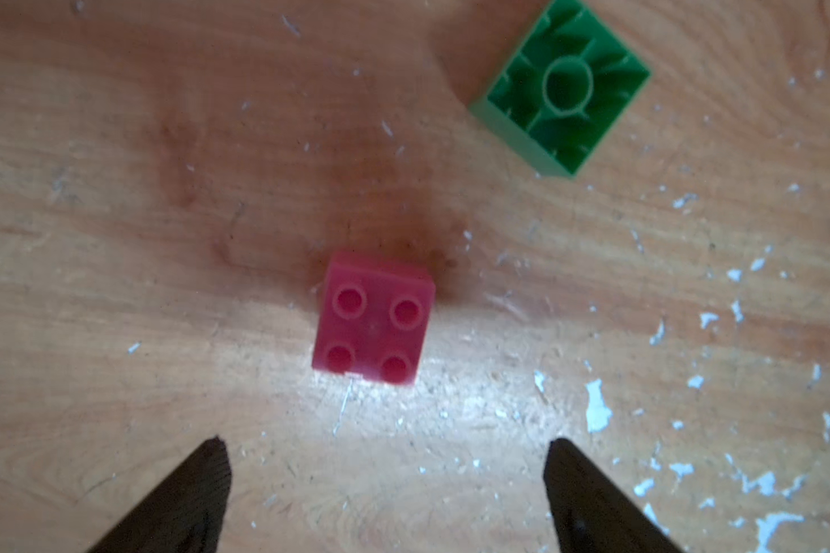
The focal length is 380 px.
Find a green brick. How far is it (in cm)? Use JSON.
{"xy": [571, 76], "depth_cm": 10.2}
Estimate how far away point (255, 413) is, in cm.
13.5
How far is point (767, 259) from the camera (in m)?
0.132
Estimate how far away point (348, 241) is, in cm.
12.5
